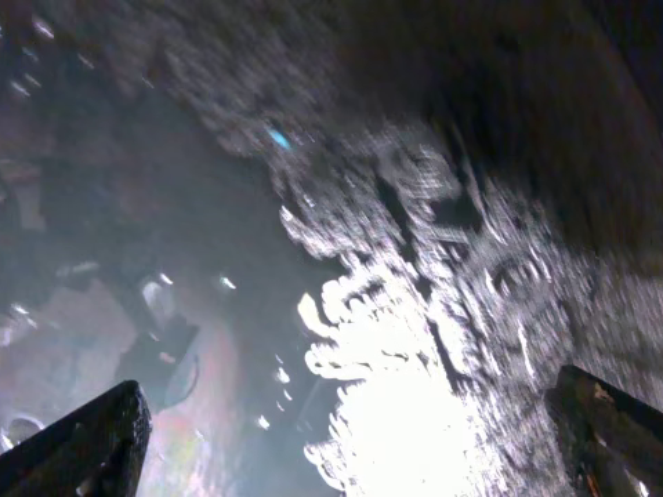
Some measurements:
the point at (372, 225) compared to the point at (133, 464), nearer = the point at (133, 464)
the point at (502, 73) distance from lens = 11 centimeters
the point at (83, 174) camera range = 16 centimeters
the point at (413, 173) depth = 13 centimeters
